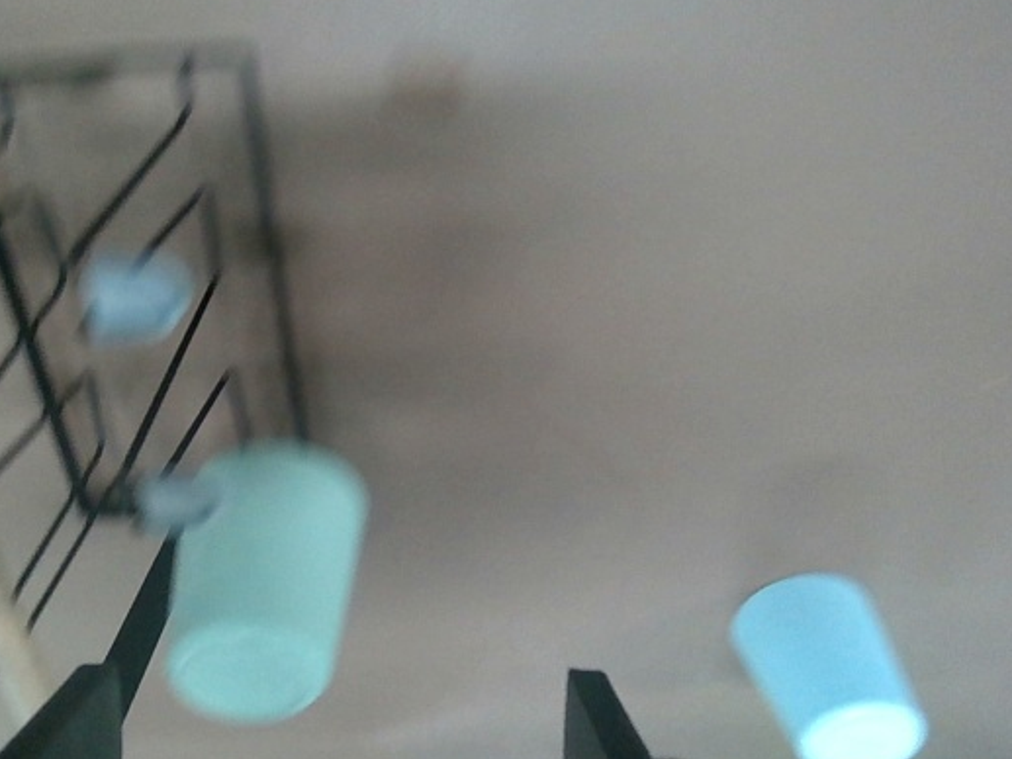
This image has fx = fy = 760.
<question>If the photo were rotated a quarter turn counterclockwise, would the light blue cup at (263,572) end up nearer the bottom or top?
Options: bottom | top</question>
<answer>bottom</answer>
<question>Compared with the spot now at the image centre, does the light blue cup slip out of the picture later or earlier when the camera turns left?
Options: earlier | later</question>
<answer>later</answer>
